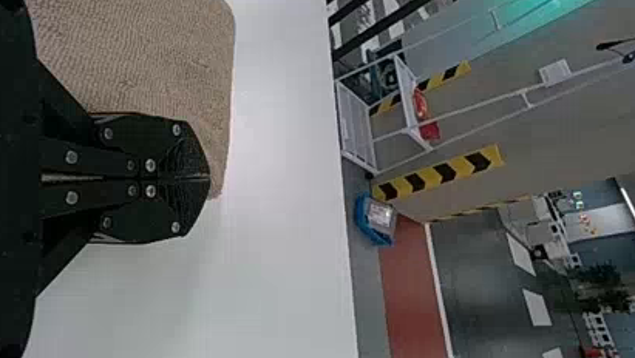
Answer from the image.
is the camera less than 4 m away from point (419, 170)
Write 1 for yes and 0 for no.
1
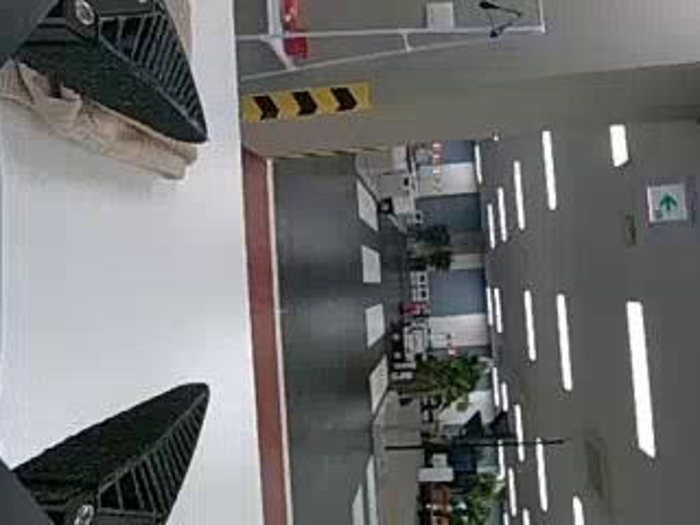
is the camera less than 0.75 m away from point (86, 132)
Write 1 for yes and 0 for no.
1
